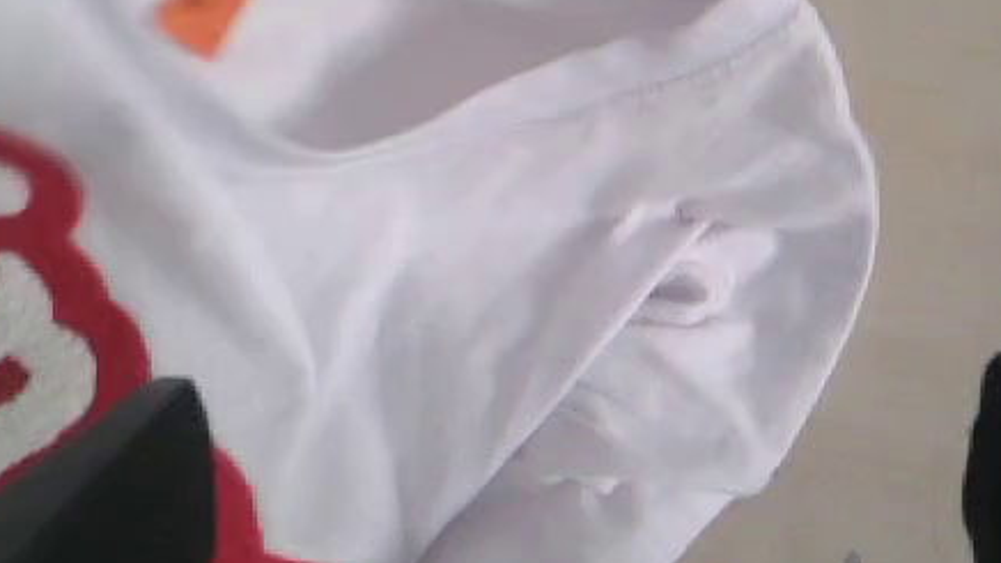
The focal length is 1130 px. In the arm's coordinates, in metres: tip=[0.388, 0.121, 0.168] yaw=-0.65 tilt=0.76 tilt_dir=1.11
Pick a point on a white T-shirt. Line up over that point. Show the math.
White T-shirt: pixel (536, 155)
Where the gripper would land: (708, 542)
Offset right in the picture ≈ -0.042 m
Offset up in the picture ≈ 0.098 m
Picture right, in the arm's axes = (cos(yaw), sin(yaw)) = (cos(-0.65), sin(-0.65)) = (0.796, -0.605)
Picture up, in the arm's axes = (-sin(yaw), cos(yaw)) = (0.605, 0.796)
Move = offset right × picture right + offset up × picture up = -0.042 × (0.796, -0.605) + 0.098 × (0.605, 0.796) = (0.026, 0.103) m
New position = tip + move = (0.388, 0.121) + (0.026, 0.103) = (0.414, 0.224) m
Distance to move = √(0.026² + 0.103²) = 0.106 m
Lined up to begin with (within 0.02 m)? 0.106 ≥ 0.02, so no
